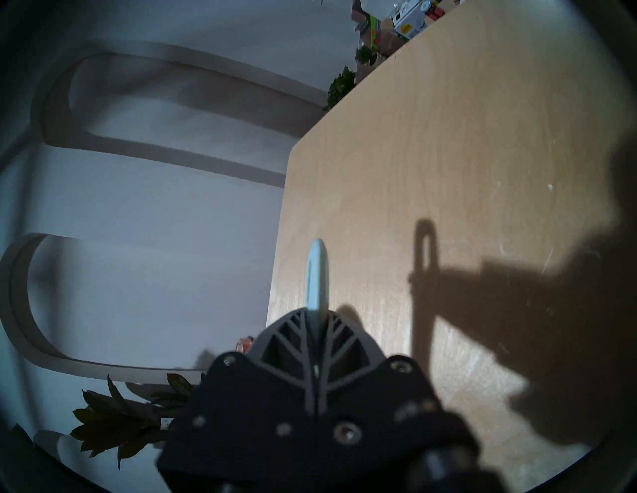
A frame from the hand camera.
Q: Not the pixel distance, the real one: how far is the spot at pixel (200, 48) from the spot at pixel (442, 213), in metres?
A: 1.92 m.
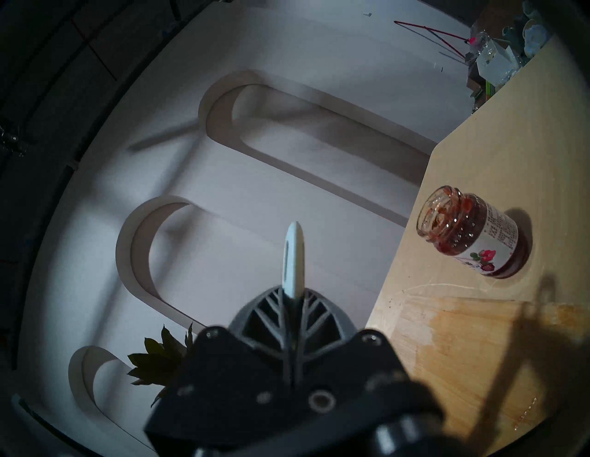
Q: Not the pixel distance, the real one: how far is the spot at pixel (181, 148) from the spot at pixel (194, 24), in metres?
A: 1.59 m.
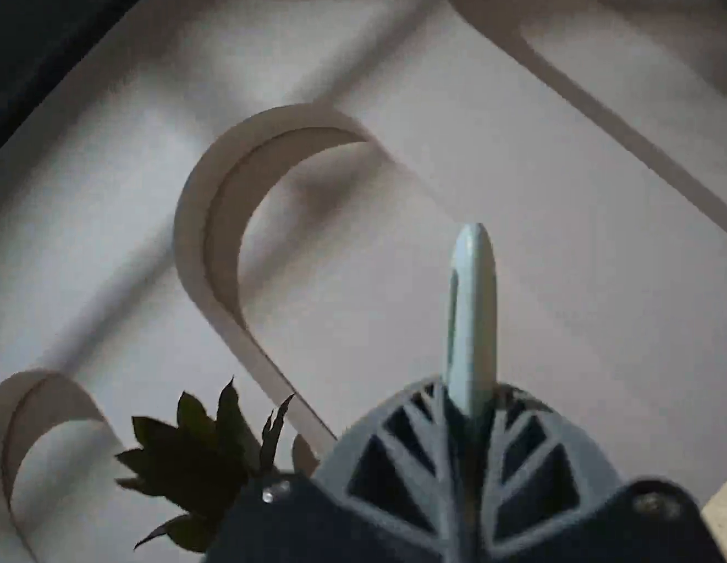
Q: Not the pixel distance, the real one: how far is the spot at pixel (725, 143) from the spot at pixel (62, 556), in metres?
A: 2.85 m.
